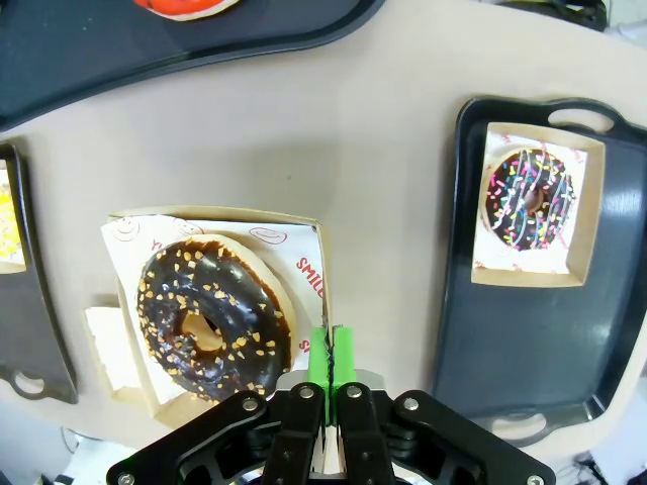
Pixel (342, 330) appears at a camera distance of 13.7 cm.
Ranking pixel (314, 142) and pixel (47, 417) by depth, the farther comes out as pixel (47, 417).
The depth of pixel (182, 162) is 33.8 cm.
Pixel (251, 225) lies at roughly 15.2 cm from the camera.
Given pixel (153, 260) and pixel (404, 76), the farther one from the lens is pixel (404, 76).
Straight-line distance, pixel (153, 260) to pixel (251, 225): 5.0 cm.
